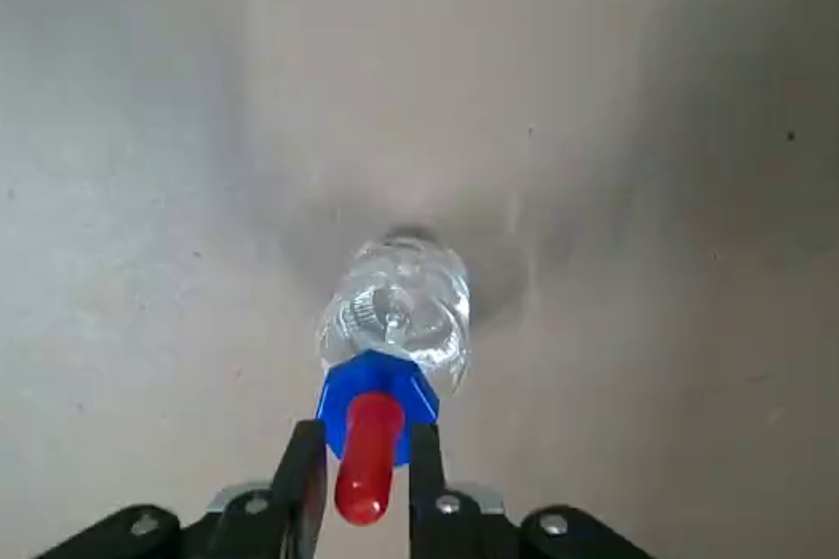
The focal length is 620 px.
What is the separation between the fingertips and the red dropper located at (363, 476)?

Approx. 1.0 centimetres

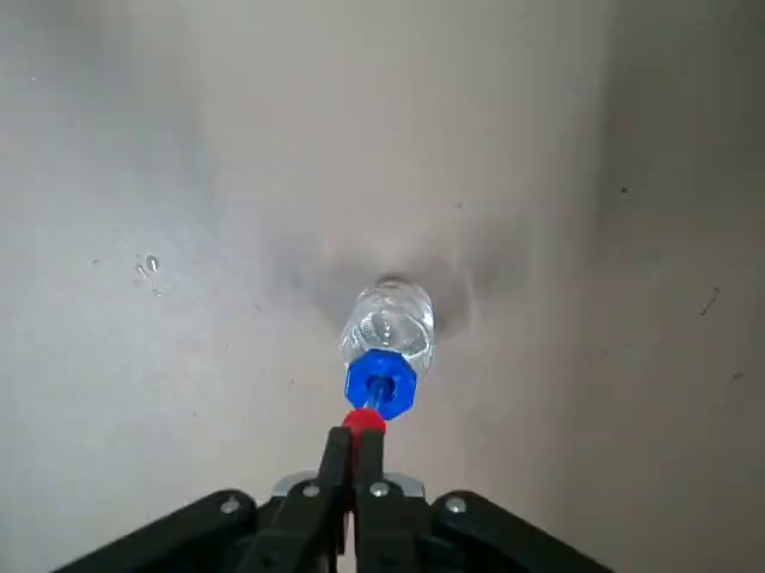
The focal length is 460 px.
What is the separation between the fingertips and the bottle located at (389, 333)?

Approx. 10.4 centimetres

